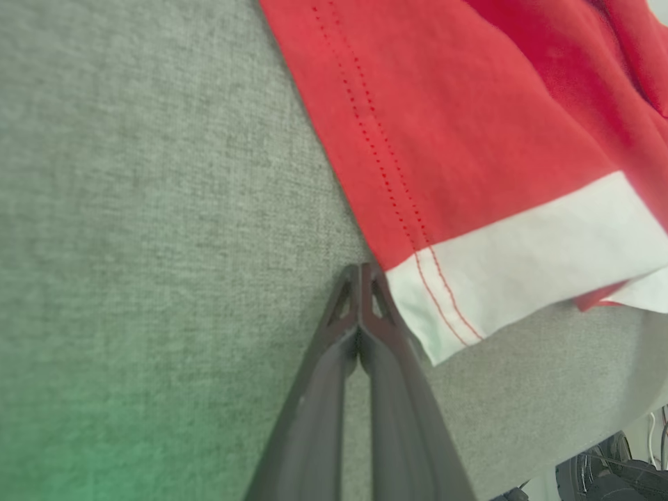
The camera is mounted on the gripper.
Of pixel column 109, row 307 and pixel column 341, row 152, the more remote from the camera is pixel column 341, row 152.
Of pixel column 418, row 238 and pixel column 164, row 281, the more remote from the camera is pixel column 418, row 238.
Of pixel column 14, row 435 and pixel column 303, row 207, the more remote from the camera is pixel column 303, row 207.
